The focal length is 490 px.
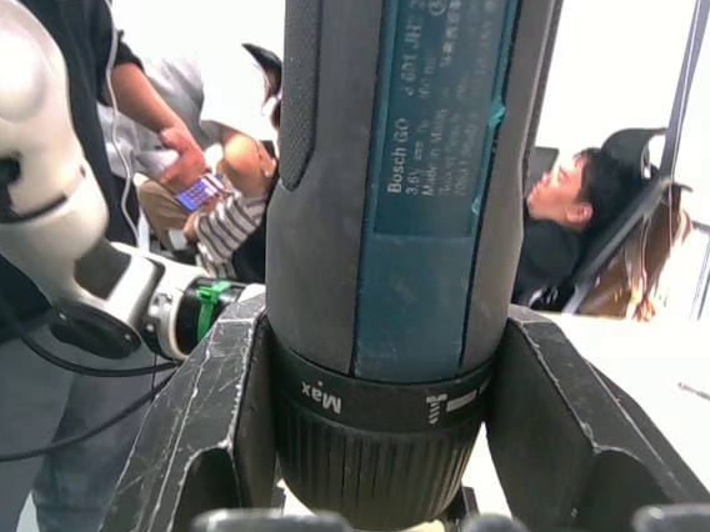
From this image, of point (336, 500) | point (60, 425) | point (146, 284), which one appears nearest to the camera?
point (336, 500)

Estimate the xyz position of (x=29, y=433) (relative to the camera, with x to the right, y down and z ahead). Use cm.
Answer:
(-40.3, 20.8, 59.8)

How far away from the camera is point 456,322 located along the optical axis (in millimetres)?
68

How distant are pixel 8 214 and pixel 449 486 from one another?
0.874 feet

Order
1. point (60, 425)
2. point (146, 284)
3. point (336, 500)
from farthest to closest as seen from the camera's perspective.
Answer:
1. point (60, 425)
2. point (146, 284)
3. point (336, 500)

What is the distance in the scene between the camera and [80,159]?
0.275m

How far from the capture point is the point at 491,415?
84 mm

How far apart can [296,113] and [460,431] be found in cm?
5.4

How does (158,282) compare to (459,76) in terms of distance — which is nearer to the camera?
(459,76)

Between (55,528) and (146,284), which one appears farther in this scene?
(55,528)

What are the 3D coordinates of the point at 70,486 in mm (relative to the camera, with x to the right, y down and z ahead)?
(-457, 355, 782)

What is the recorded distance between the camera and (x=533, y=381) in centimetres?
6.9

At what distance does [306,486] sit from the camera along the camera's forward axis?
84mm

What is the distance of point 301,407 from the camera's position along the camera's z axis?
0.074m

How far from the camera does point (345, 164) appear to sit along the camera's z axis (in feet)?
0.196

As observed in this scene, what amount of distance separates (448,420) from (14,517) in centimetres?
79.8

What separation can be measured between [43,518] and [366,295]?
1.014 m

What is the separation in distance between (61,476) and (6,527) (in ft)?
0.453

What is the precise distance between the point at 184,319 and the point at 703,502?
1.032 feet

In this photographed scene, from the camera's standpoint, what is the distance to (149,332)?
0.326 m

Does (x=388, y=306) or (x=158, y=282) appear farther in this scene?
(x=158, y=282)

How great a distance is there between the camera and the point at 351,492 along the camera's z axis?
0.080 m

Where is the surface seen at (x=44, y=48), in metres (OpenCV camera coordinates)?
(-0.144, -0.101, 0.219)
